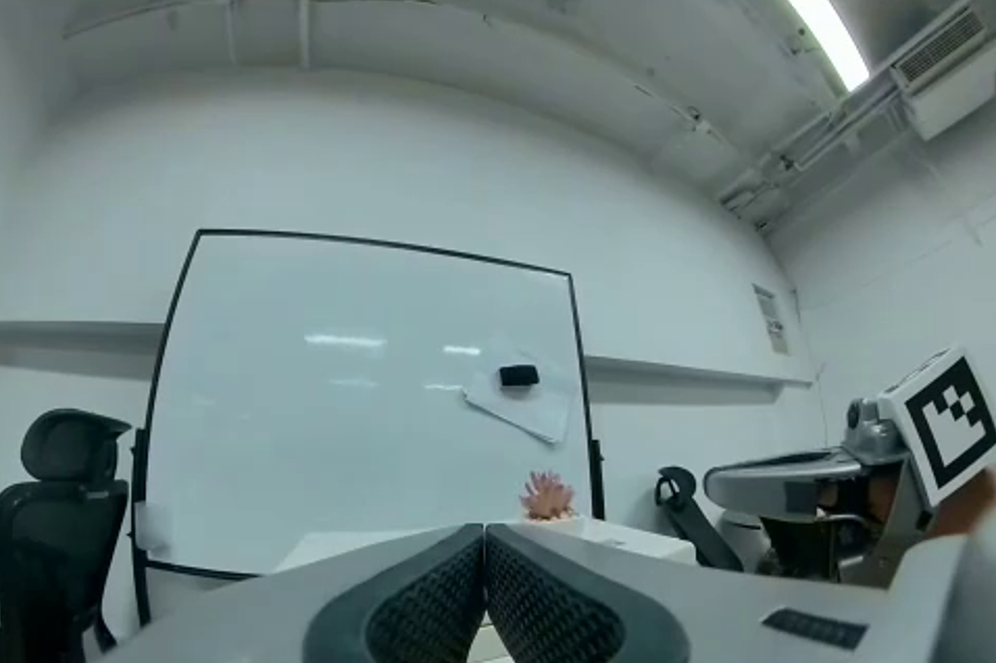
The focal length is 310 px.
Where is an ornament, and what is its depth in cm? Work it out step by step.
Pixel: (549, 495)
Edges: (521, 497), (574, 497)
Size in the image = 574 - 521 = 53 px
Actual size ≈ 4.8 cm
Depth = focal length * actual size / size in the image = 310 * 4.8 / 53 = 28.1 cm
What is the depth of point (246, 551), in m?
0.545
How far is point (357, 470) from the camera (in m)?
0.671
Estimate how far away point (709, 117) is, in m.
1.461
